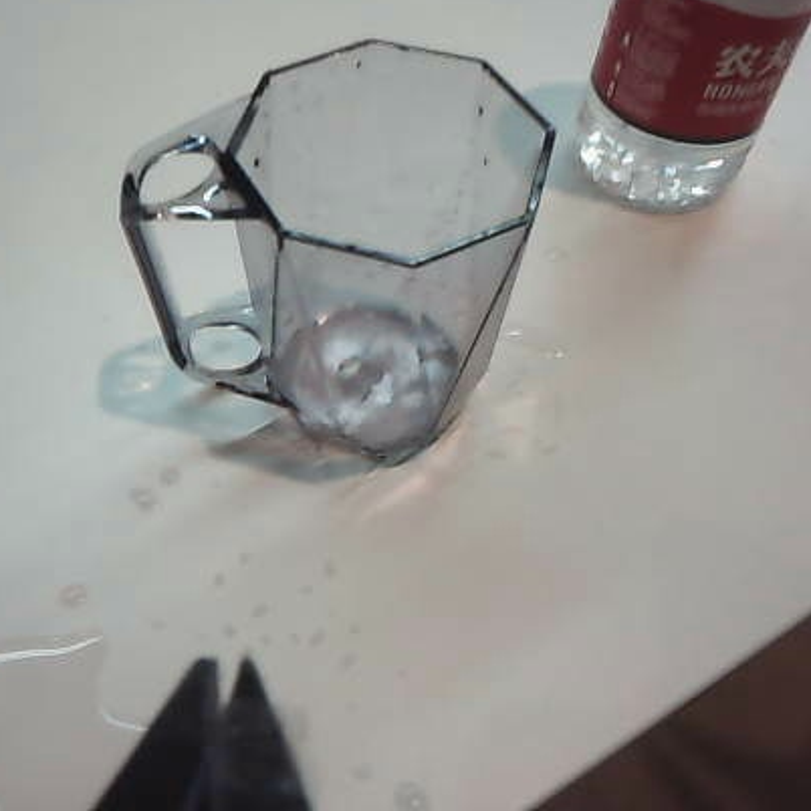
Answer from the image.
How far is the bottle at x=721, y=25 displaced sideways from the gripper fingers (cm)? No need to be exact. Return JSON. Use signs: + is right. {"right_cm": 14}
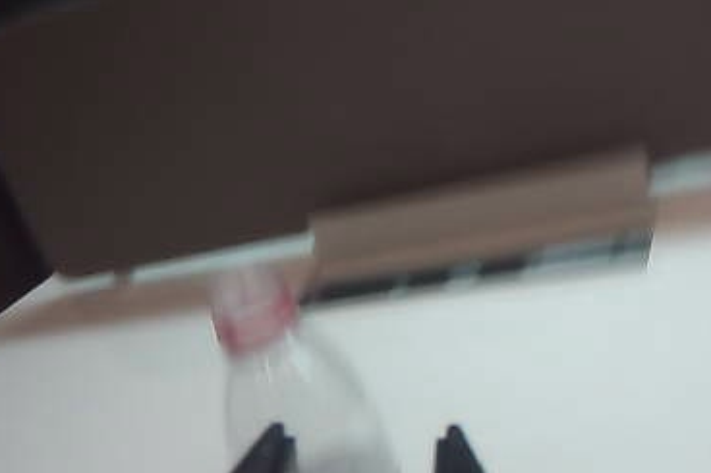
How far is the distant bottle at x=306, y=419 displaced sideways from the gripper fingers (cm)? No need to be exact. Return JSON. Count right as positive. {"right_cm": -5}
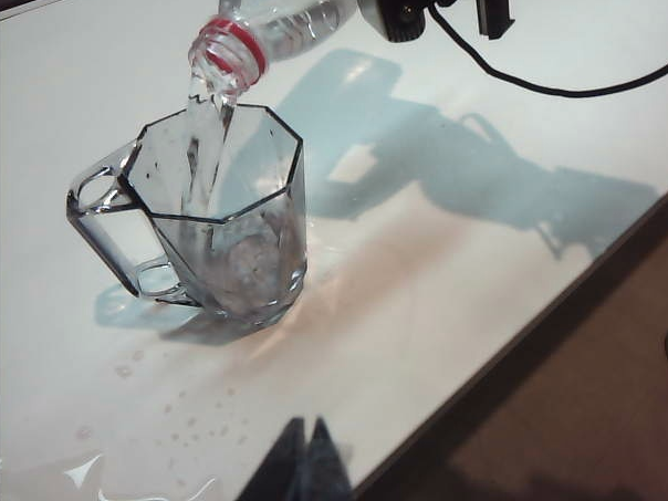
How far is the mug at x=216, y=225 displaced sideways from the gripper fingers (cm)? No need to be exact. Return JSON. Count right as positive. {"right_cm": -5}
